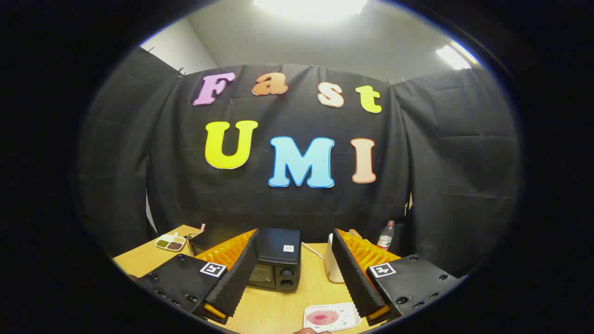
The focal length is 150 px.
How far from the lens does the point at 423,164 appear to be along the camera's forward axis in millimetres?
672

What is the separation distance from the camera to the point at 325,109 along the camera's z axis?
0.834 meters

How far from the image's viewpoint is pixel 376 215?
2.733ft

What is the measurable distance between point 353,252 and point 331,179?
0.728 metres

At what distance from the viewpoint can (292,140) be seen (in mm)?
797

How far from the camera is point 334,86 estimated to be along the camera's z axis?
2.803 ft

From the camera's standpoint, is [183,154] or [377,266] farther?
[183,154]

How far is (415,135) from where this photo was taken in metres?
0.750

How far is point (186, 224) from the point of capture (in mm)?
672

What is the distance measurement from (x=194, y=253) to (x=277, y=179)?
1.899 ft

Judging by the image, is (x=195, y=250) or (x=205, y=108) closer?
(x=195, y=250)

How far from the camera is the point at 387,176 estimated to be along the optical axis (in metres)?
0.828

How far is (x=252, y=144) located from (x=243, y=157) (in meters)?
0.094

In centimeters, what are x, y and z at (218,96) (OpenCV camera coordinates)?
(-54.1, -54.8, 75.4)

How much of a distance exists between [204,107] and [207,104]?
0.034m

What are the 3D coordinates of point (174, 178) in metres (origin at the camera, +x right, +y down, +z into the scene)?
(-0.800, 0.064, 0.684)

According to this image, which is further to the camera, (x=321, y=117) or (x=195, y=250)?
(x=321, y=117)

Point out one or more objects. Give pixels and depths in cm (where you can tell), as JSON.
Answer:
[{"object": "wooden bench", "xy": [278, 311]}, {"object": "white cable", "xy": [313, 251]}, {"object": "white divided dish", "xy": [170, 241]}, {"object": "red cap", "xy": [391, 222], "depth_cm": 51.8}, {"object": "black toaster oven", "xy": [274, 260], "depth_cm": 31.1}, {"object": "white square plate", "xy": [346, 311]}]
